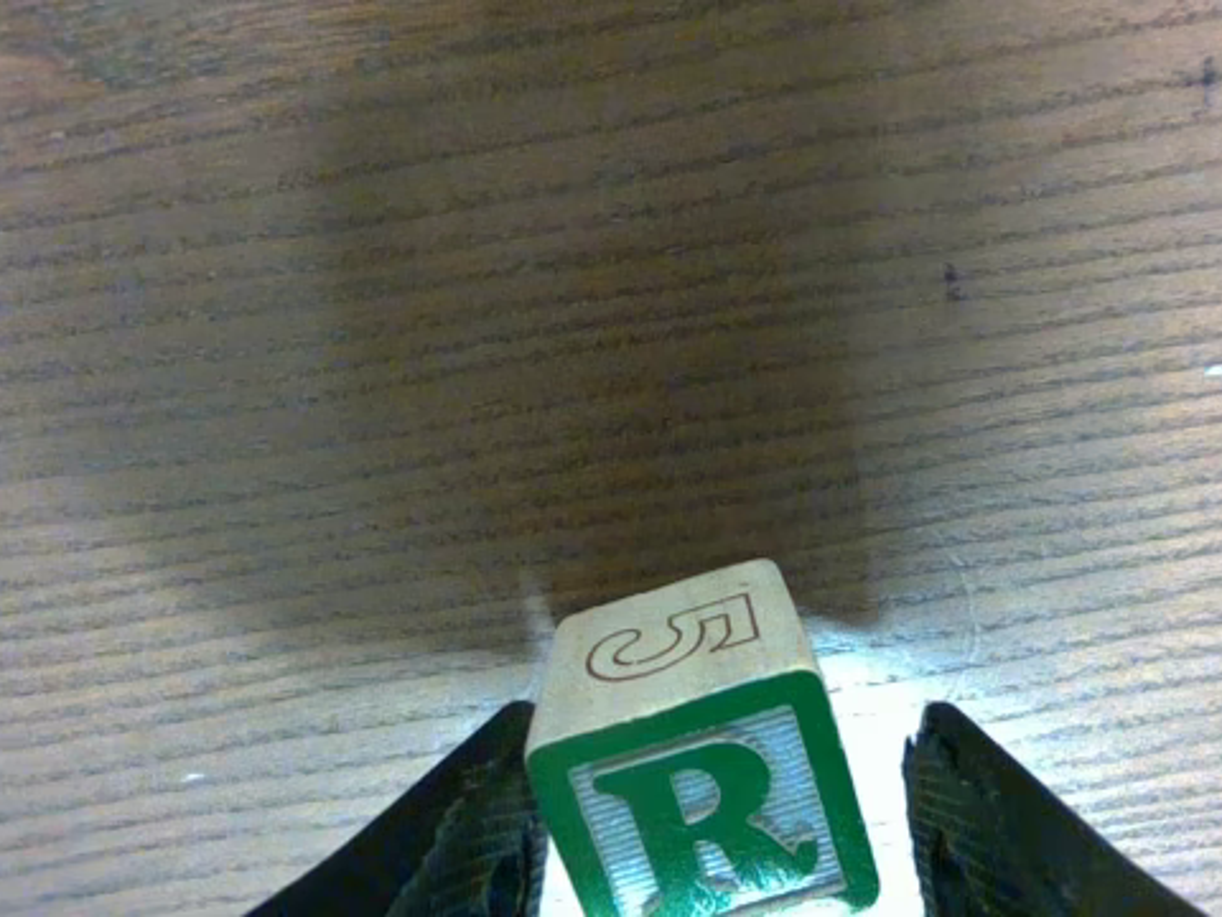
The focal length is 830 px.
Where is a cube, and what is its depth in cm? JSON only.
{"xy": [691, 775], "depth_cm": 8.0}
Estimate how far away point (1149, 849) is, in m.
0.124
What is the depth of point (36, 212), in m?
0.091
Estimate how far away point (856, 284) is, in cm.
10.1
